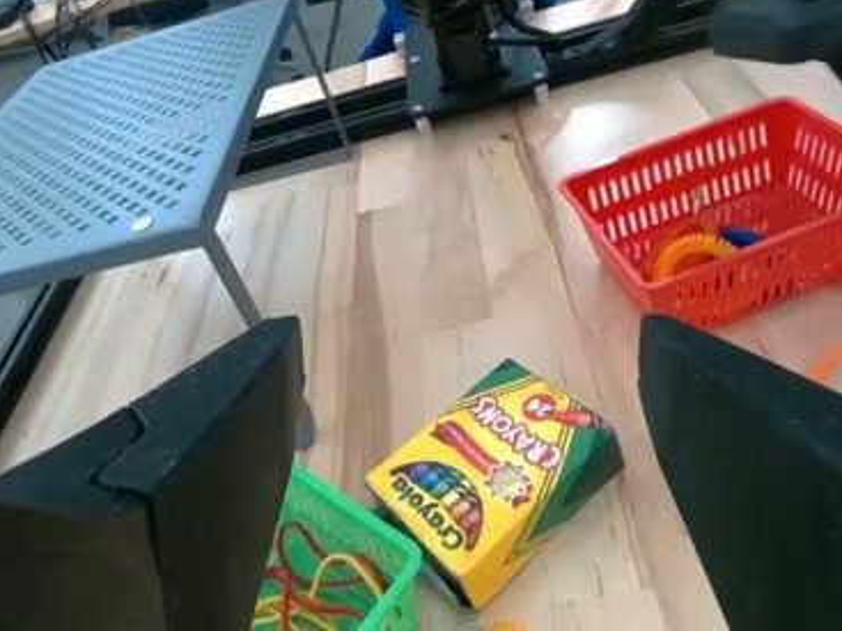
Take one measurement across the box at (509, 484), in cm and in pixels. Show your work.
Physical span ≈ 7.3 cm
Edge pixels: (448, 412), (552, 534)
Span in pixels = √((552 - 448)² + (534 - 412)²) = 160 px
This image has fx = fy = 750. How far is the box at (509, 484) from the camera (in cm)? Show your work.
Distance = focal length · physical span / span in pixels = 750 · 7.3 / 160 = 34.2 cm
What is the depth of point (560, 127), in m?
0.603
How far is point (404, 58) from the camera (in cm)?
73.1
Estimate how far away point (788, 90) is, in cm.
55.2
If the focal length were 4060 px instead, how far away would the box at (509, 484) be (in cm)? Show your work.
Distance = focal length · physical span / span in pixels = 4060 · 7.3 / 160 = 185.2 cm
